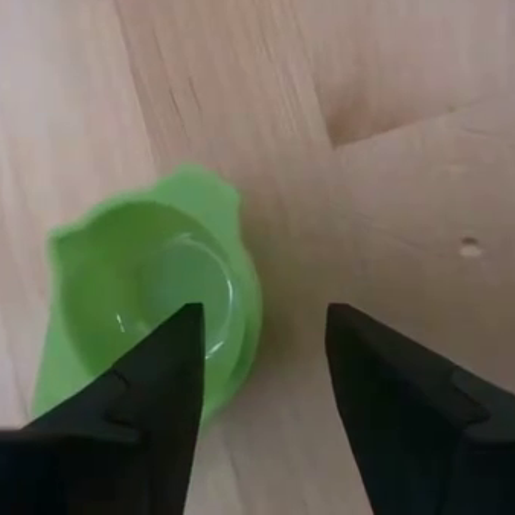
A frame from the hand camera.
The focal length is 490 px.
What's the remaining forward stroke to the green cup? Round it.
2 centimeters
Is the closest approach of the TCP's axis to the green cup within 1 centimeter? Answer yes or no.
no
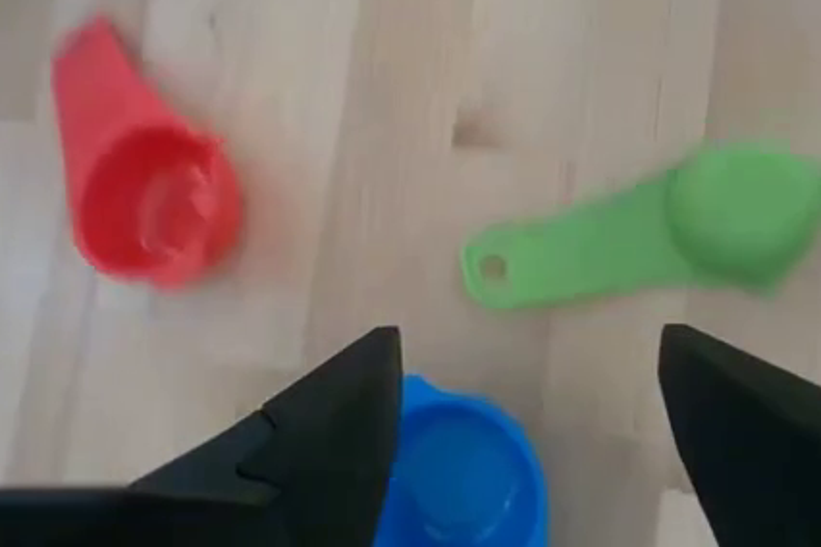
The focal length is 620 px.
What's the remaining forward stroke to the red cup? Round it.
15 centimeters
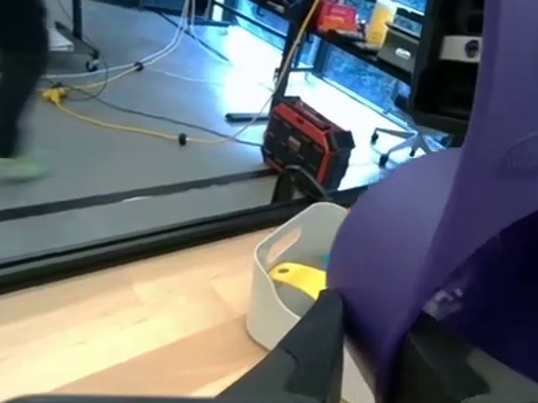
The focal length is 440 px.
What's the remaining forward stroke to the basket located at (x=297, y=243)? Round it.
30 centimeters
